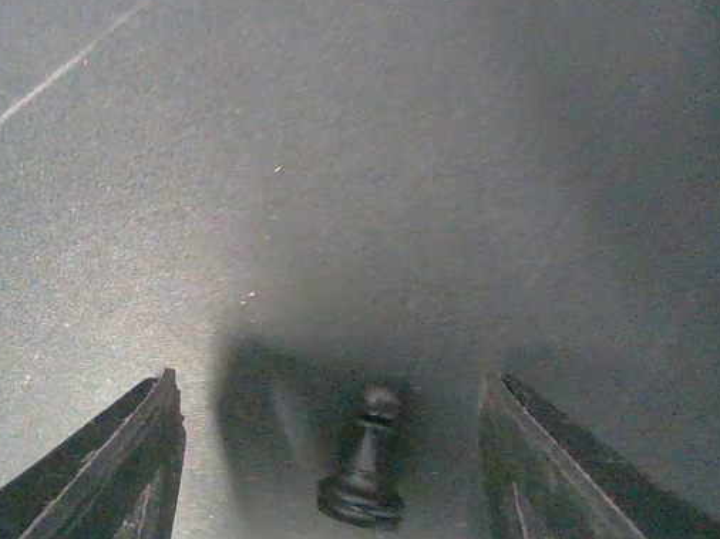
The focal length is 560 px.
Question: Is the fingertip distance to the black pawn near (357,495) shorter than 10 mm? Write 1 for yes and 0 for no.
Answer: 0

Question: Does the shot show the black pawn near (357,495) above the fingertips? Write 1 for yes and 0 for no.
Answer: 0

